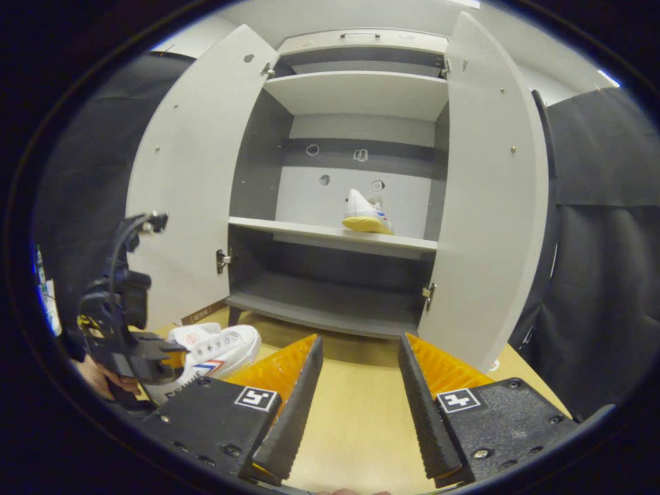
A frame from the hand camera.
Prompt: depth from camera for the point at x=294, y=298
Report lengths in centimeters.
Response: 52.3

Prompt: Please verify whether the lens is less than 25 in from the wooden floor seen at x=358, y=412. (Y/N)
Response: Y.

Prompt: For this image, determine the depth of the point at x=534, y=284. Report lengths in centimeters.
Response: 71.3

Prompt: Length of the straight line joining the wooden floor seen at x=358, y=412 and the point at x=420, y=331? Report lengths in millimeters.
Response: 216

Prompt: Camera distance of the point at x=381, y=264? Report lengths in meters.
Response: 0.633

